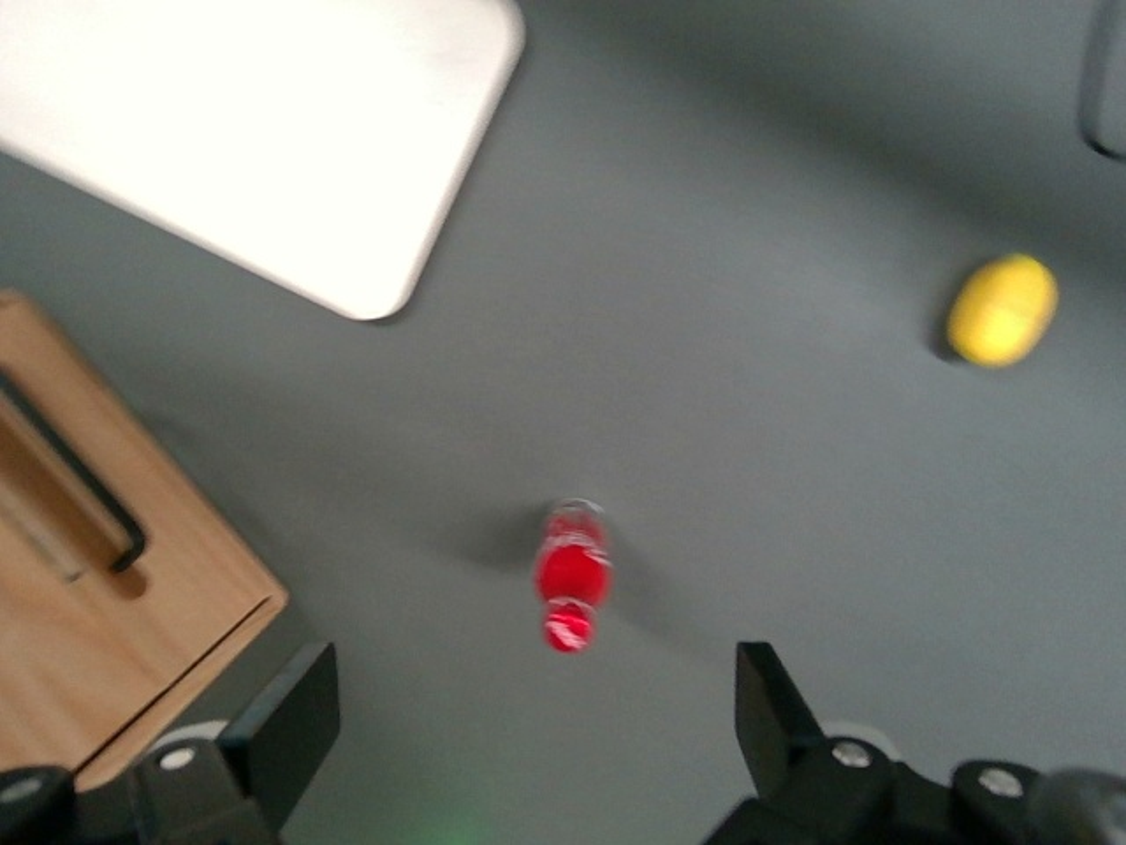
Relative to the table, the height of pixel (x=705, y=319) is 0 inches.
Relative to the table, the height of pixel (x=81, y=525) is 5 inches.
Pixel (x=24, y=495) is 6 inches above the table.
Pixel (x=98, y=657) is 7 inches above the table.
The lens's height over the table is 22 inches.
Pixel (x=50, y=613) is 8 inches above the table.
